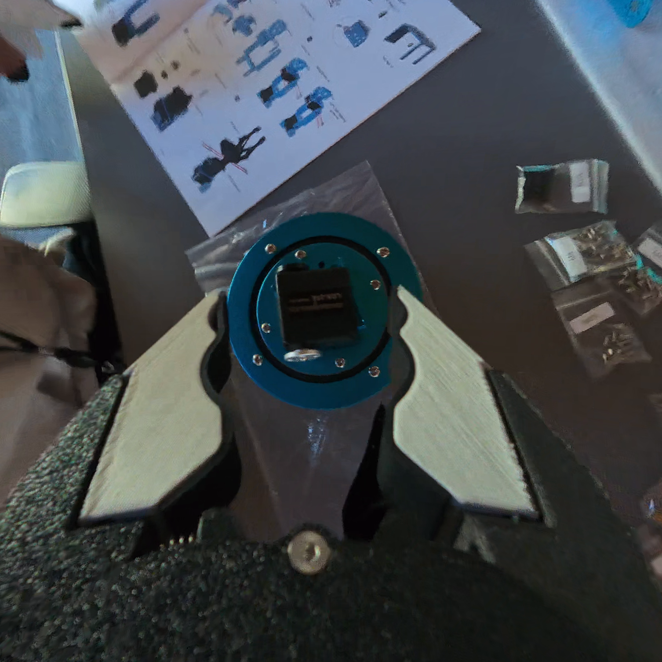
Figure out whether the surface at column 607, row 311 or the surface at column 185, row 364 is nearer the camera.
Should be the surface at column 185, row 364.
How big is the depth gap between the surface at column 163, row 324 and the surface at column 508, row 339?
About 1.7 inches further away.
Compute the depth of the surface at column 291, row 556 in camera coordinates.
The depth is 2.0 inches.
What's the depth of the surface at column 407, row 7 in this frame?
It's about 12.2 inches away.
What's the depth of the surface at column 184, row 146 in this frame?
It's 12.9 inches away.
